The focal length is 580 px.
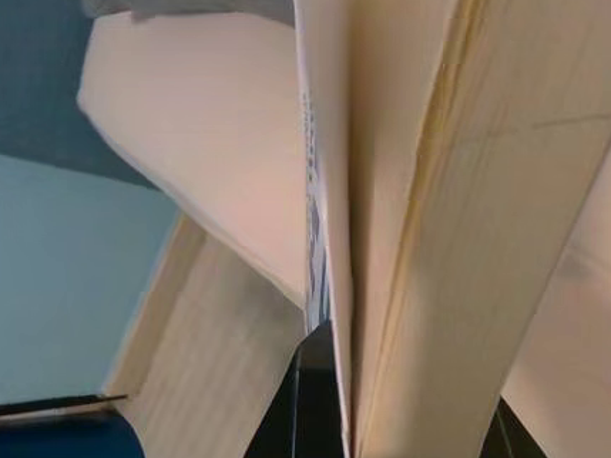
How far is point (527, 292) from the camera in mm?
57

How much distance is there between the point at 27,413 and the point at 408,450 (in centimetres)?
103.5

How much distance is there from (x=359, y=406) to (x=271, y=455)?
13mm

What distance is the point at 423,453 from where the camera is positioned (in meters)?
0.059

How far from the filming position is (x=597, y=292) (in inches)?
9.43

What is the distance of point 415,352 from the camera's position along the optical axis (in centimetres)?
5.7

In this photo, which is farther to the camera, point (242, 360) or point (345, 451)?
point (242, 360)

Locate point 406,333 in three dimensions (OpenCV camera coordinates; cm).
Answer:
(1.0, 1.0, 5.7)

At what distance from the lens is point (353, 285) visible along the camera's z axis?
6.7 cm

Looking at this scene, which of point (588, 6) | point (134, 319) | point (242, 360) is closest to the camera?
point (588, 6)

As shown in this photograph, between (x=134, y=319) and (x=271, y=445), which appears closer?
(x=271, y=445)

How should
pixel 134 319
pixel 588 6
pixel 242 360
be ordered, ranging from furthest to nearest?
pixel 134 319, pixel 242 360, pixel 588 6

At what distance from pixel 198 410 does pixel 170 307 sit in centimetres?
18.4

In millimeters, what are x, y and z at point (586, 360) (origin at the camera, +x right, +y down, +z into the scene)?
(117, 55, 236)

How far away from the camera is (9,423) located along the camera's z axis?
0.947 meters

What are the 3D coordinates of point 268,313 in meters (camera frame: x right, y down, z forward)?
(-0.055, 0.131, 0.886)

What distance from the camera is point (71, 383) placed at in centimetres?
98.1

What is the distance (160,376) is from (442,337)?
96.6 centimetres

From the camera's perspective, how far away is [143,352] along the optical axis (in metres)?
0.998

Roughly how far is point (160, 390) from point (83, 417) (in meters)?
0.188

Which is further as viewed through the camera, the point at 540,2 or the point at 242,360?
the point at 242,360

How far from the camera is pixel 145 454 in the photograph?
937 mm
